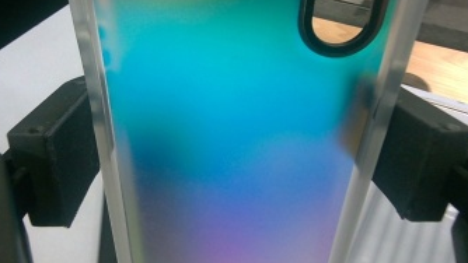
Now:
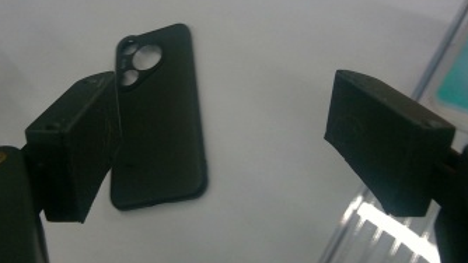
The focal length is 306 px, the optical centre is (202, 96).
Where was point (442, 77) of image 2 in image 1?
hidden
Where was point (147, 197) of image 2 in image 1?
out of view
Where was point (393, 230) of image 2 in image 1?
out of view
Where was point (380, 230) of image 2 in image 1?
out of view
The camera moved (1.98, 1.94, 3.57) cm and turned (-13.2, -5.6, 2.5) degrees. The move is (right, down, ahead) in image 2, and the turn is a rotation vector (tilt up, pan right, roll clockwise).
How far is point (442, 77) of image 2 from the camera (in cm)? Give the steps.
Match in image 1: hidden, so can't triangulate
Depth by eye ~ 20.5 cm
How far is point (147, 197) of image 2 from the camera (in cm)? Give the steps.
Match in image 1: out of view, so can't triangulate
Depth by eye ~ 21.9 cm
